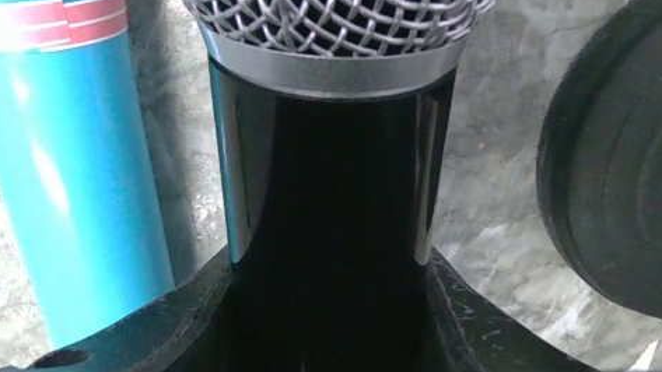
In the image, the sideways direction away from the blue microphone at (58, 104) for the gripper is right.
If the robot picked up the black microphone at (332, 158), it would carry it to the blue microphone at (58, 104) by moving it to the left in the frame.
